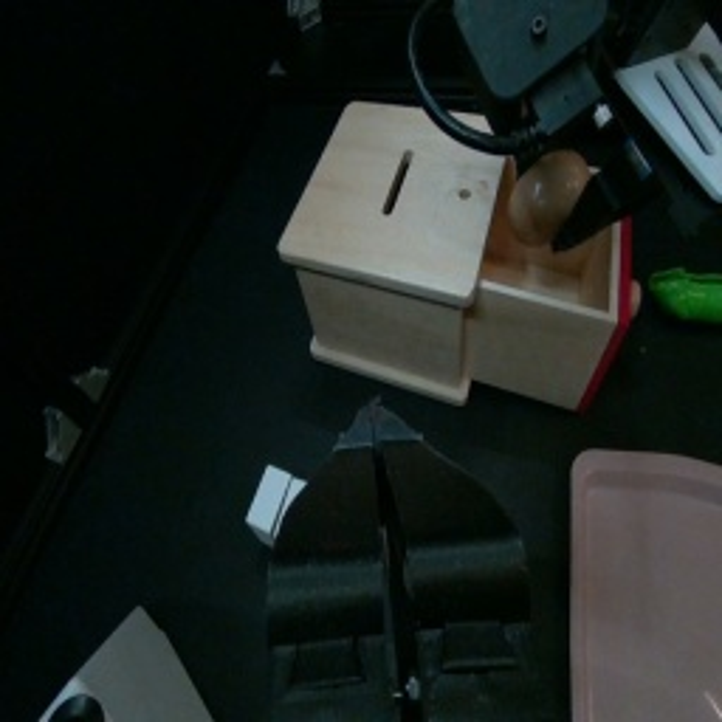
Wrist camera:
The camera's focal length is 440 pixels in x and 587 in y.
(1) Locate the drawer and estimate the distance from the camera (metres).
Solution: (424, 241), 0.352 meters
(2) I want the one farther from the camera, the spot at (528, 695) or the spot at (514, 424). Answer in a sentence.
Solution: Looking at the spot at (528, 695) and the spot at (514, 424), the one further back is the spot at (514, 424).
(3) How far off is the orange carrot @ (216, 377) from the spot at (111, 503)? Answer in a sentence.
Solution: This image doesn't seem to have an orange carrot in it.
(4) Depth estimate for the spot at (258, 382), please. Answer in a sentence.
Solution: The camera is separated from the spot at (258, 382) by 0.476 meters.
